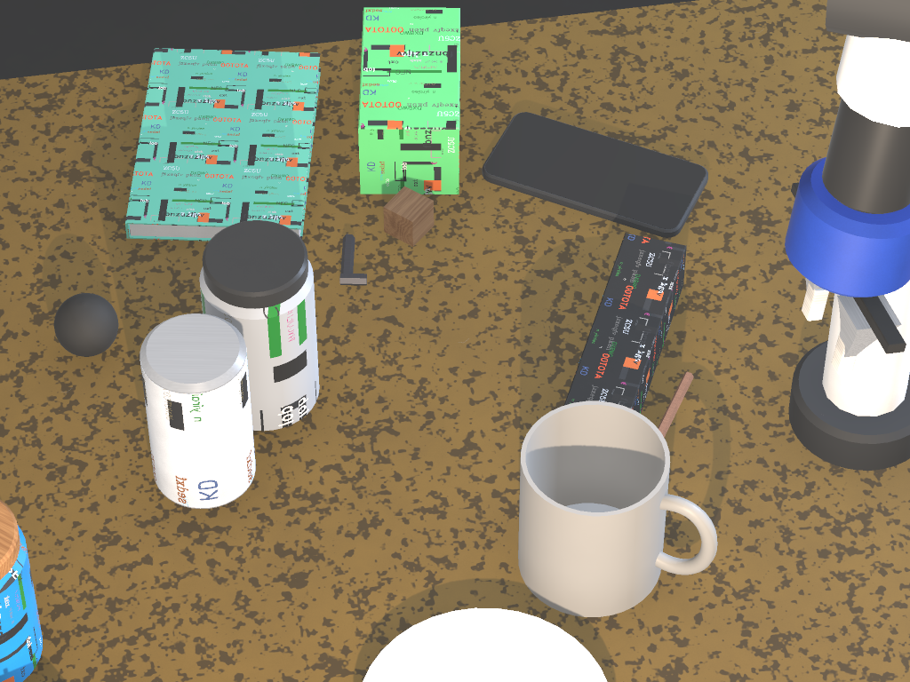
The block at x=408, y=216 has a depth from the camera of 2.08 meters.
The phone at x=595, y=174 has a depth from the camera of 2.13 meters.
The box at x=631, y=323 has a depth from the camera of 1.99 meters.
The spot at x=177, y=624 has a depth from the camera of 1.88 meters.
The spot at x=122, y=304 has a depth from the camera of 2.06 meters.
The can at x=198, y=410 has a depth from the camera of 1.86 meters.
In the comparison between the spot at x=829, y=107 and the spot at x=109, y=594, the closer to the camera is the spot at x=109, y=594.
